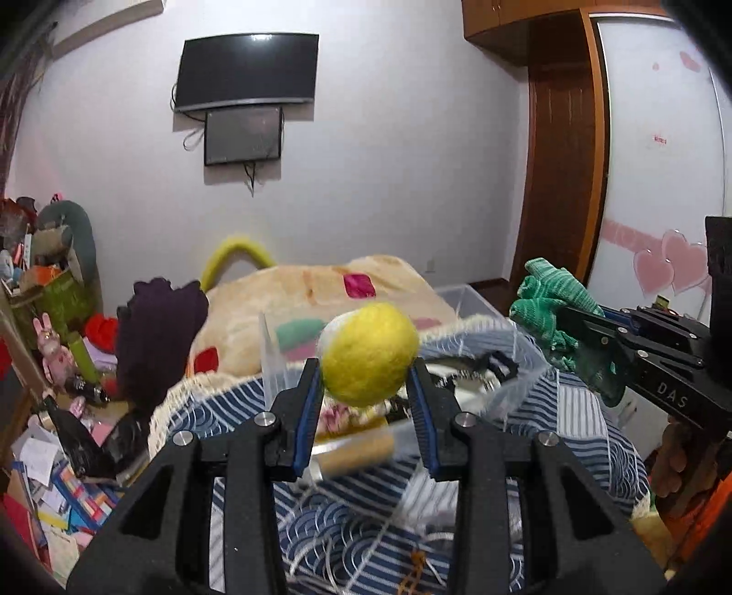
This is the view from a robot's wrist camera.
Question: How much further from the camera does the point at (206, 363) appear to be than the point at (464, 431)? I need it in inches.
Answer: The point at (206, 363) is 18.0 inches farther back.

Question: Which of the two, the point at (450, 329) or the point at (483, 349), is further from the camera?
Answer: The point at (450, 329) is more distant.

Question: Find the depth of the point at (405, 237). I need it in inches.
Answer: It's about 71.1 inches away.

